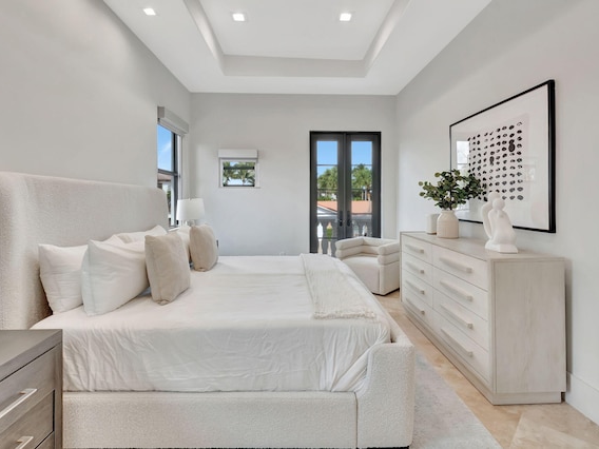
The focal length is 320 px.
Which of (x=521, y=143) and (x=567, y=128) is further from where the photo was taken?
(x=521, y=143)

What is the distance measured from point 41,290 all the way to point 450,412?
2.32 meters

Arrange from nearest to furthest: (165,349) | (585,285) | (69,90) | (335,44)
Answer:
(165,349) < (585,285) < (69,90) < (335,44)

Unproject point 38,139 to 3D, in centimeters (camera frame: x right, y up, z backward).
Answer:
(-155, 50, -190)

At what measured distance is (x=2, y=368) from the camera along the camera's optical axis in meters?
1.00

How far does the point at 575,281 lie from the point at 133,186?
3.20 meters

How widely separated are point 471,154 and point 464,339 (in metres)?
1.61

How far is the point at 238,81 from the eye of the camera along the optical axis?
4.15 metres

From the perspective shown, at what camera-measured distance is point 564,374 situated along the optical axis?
1.88m

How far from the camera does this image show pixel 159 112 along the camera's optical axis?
3.53 m

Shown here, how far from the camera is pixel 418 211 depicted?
4163 millimetres

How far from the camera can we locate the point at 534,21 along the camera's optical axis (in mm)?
2137

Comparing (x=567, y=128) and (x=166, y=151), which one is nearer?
(x=567, y=128)

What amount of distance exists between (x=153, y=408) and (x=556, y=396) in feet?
7.31

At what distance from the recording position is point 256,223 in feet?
15.6

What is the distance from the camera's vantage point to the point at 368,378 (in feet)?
4.77

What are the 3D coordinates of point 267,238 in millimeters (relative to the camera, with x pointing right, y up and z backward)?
(-479, -211, -4790)

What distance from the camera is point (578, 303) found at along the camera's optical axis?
1.85m

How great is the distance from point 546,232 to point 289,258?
1985 mm

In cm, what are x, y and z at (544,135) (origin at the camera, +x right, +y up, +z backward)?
(155, 56, -205)

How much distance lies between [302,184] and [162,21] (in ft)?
8.62

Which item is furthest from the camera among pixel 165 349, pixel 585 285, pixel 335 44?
pixel 335 44

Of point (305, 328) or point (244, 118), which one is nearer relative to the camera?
point (305, 328)
